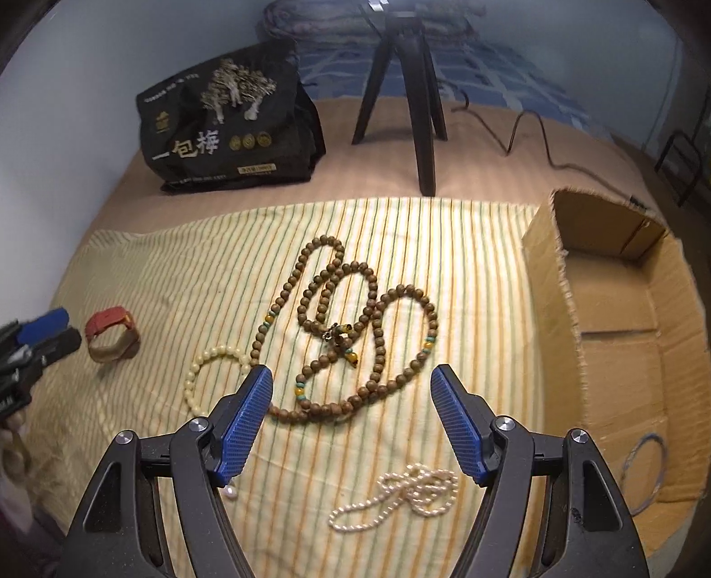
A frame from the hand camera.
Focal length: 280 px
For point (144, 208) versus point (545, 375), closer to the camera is point (545, 375).
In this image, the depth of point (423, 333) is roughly 18 centimetres.
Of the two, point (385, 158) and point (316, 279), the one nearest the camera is point (316, 279).
